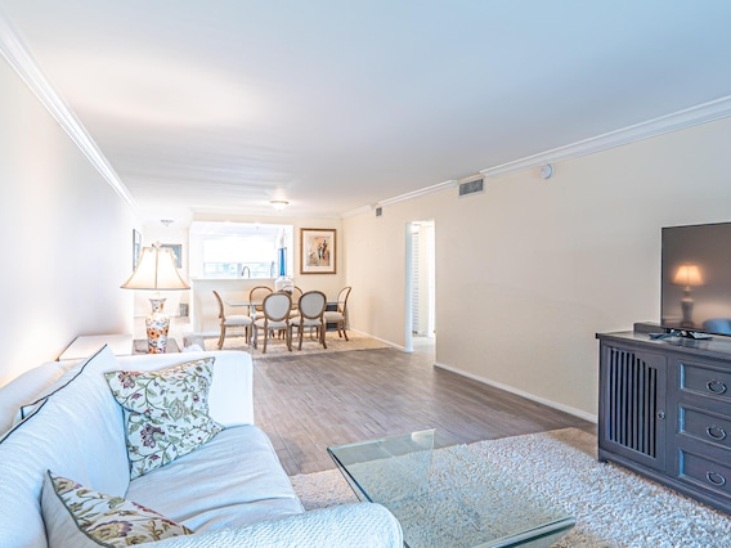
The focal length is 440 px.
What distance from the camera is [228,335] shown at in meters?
8.33

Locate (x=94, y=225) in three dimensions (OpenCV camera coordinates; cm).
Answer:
(-239, -43, 394)

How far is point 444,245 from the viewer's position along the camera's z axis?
18.3 ft

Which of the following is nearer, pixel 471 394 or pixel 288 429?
pixel 288 429

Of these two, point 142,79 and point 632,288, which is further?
point 632,288

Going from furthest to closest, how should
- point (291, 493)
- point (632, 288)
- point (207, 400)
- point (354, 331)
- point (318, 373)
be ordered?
point (354, 331) → point (318, 373) → point (632, 288) → point (207, 400) → point (291, 493)

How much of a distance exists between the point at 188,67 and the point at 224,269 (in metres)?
8.56

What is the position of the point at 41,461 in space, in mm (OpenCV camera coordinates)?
(-768, 445, 1063)

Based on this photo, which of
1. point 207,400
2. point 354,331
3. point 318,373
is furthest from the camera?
point 354,331

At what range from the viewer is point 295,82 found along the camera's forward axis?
252 centimetres

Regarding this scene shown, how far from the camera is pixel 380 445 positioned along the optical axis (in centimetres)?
254

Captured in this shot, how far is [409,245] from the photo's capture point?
259 inches

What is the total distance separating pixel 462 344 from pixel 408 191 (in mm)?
2229

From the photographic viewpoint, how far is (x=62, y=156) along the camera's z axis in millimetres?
2953

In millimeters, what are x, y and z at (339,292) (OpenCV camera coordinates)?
(-533, 381, 8992)

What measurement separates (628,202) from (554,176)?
791 mm

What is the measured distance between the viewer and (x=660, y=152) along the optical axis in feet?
10.3

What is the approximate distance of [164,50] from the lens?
7.04 ft

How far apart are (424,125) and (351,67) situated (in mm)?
1056

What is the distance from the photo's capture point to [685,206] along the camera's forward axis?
9.78 feet

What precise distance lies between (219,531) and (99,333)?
405 cm

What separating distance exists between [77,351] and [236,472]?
5.40 feet
